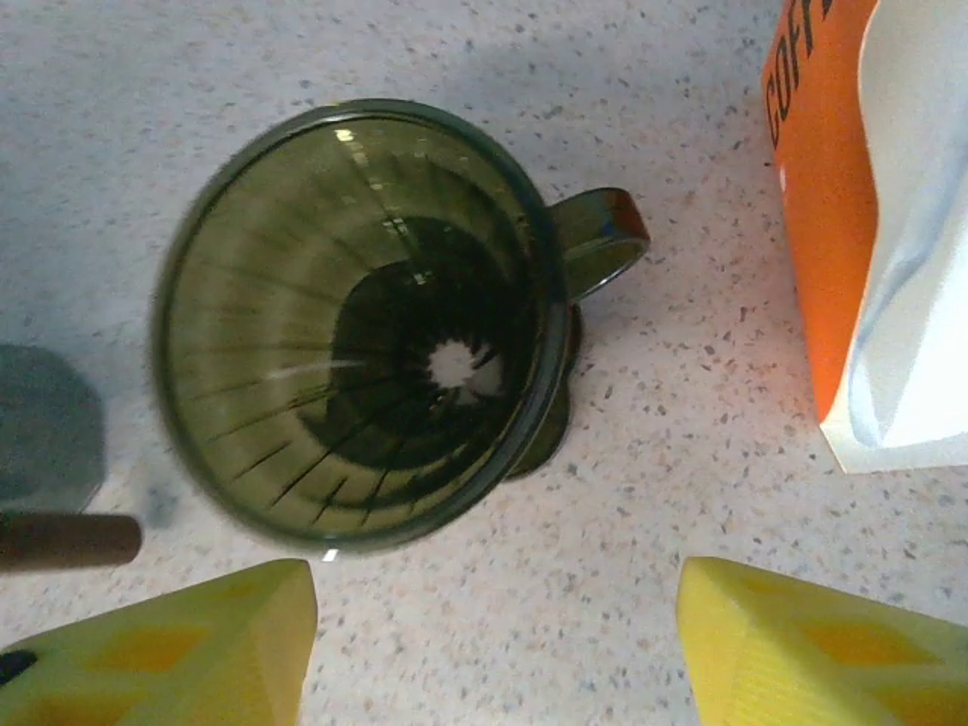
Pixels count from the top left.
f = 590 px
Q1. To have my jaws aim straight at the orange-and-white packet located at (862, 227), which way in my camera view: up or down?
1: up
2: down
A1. 1

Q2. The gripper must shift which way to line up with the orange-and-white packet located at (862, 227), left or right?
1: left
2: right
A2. 2

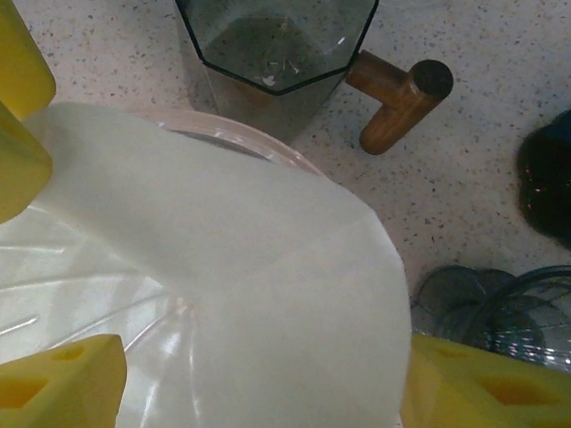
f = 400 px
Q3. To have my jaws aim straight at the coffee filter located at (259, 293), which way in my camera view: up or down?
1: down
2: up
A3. 2

